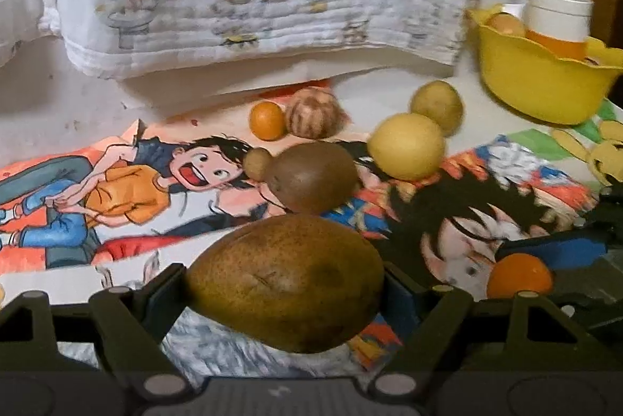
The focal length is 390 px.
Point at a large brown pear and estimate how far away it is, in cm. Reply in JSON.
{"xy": [287, 282], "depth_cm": 12.3}
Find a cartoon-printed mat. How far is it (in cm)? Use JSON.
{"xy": [63, 230], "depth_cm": 26.3}
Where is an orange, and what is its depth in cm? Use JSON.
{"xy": [519, 274], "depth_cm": 15.0}
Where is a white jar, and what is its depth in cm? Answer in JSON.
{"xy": [557, 11], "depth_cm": 32.0}
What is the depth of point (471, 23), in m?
0.42
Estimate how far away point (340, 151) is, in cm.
27.9
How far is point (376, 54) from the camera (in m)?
0.42
